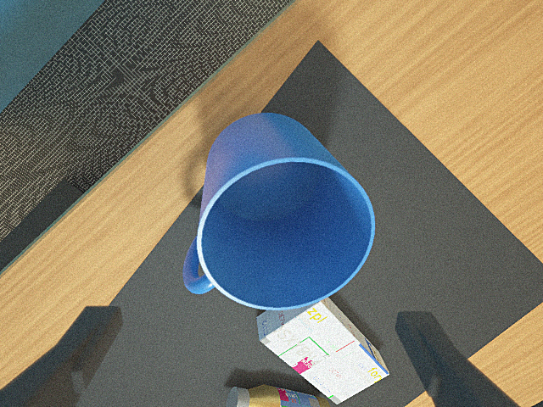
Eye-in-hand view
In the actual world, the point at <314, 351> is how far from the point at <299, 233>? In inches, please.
About 5 inches.
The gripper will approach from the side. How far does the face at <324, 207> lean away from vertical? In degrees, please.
About 1 deg.
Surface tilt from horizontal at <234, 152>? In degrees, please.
About 89 deg.
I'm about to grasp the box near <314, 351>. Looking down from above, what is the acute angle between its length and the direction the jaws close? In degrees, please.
About 52 deg.
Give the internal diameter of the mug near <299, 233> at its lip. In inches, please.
About 4 inches.
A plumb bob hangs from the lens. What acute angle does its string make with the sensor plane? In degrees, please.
About 62 deg.
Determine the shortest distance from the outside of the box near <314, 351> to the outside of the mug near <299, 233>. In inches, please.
About 3 inches.
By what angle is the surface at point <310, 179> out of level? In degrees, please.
About 0 deg.
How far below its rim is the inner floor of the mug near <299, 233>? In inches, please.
About 4 inches.
